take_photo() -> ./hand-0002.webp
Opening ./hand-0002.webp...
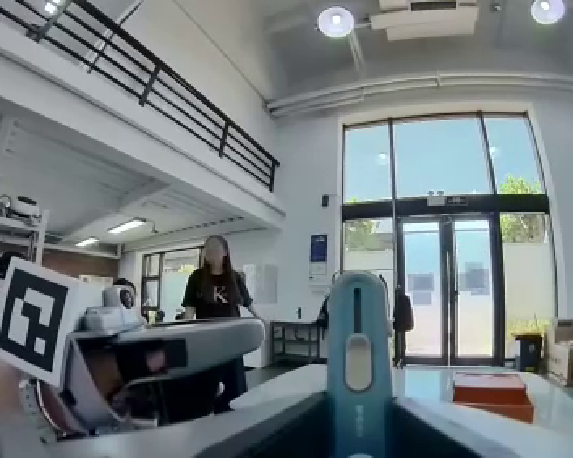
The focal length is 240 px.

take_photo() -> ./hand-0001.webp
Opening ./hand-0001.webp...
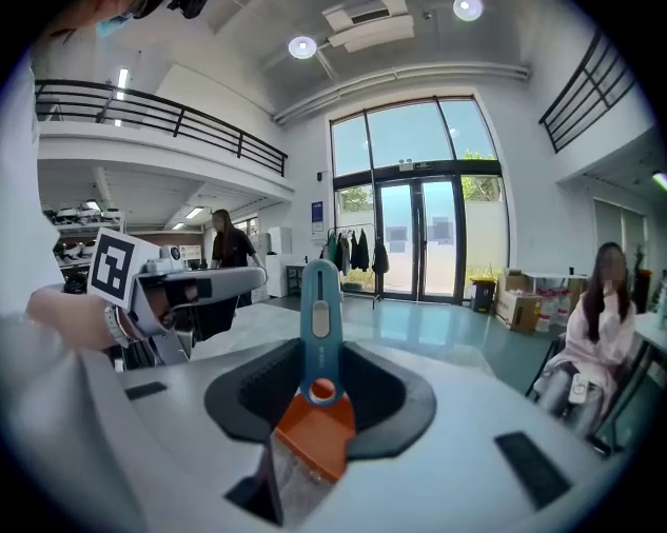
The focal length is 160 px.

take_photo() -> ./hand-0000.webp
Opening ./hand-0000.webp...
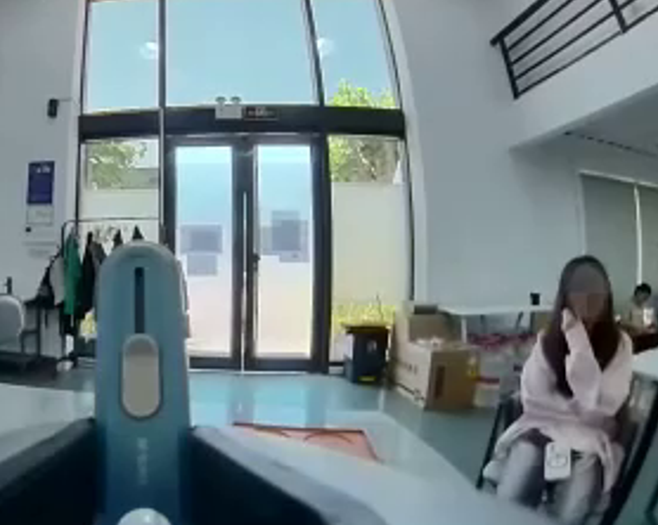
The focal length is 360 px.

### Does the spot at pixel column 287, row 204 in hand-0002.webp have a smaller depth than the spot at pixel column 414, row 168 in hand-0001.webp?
Nope.

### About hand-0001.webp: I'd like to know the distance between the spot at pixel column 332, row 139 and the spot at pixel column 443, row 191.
Roughly 2.72 m.

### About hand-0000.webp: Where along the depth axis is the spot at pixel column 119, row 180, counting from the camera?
Roughly 3.05 m.

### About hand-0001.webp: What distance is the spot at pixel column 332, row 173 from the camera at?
Roughly 3.28 m.

